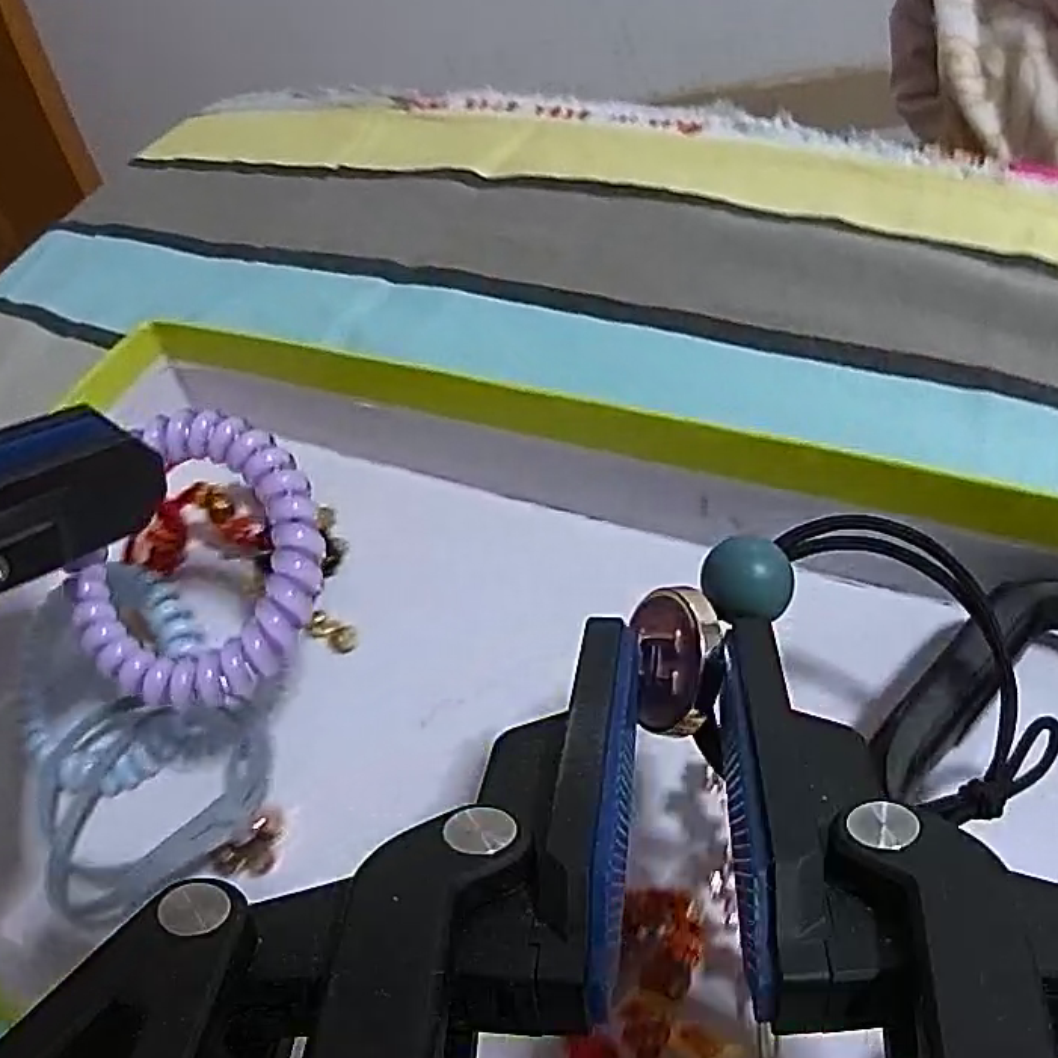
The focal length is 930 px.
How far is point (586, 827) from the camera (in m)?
0.079
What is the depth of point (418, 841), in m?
0.076
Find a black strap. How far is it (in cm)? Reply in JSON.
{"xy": [947, 699], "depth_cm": 14.0}
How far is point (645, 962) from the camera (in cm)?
12.3
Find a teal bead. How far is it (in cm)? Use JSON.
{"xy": [746, 577], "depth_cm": 12.6}
